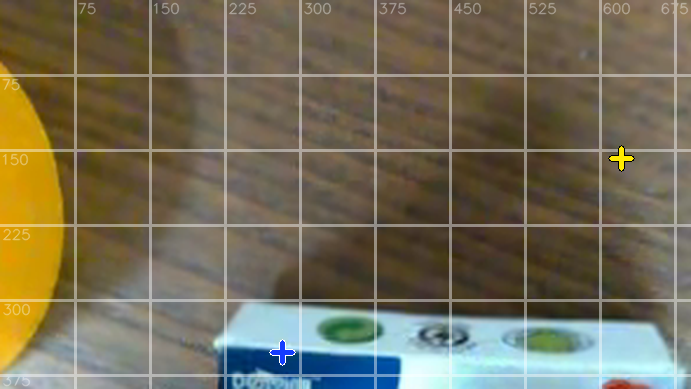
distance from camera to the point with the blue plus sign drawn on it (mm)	85
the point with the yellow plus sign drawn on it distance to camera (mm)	93
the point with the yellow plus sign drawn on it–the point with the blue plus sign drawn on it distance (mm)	48
